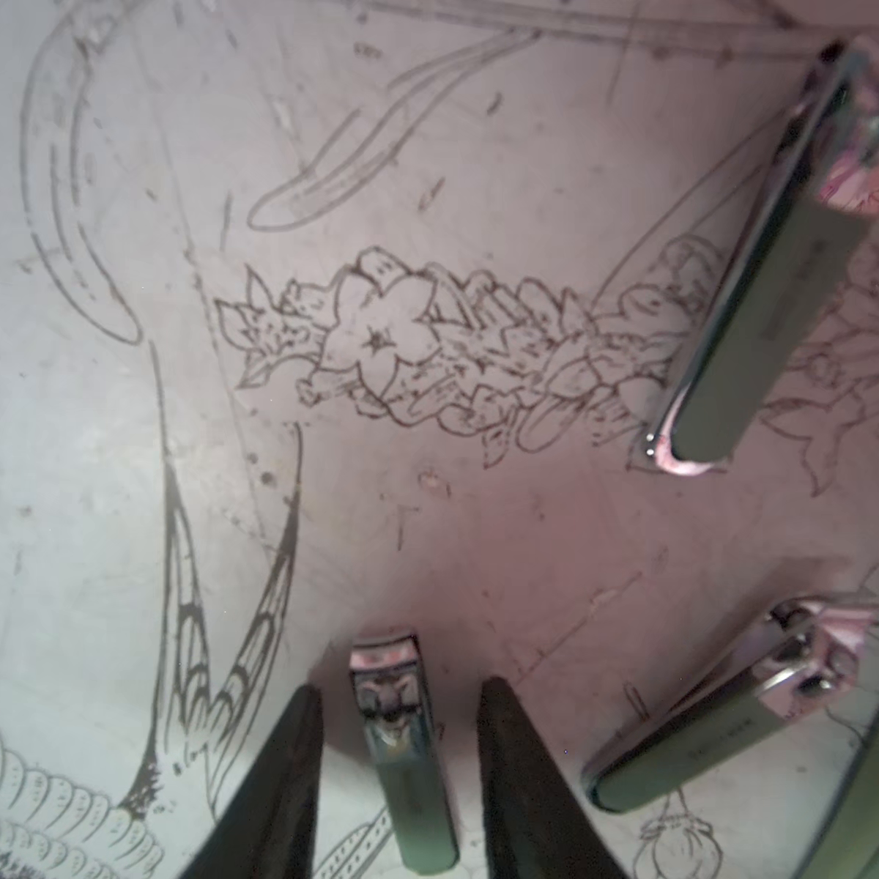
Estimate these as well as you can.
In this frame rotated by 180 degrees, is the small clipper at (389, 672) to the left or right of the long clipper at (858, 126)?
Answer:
Right.
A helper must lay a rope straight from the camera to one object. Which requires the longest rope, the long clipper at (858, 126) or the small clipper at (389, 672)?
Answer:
The small clipper.
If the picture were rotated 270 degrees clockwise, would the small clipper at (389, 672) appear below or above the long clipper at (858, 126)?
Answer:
Below.
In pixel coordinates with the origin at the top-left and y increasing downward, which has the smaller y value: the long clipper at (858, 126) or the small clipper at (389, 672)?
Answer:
The long clipper.
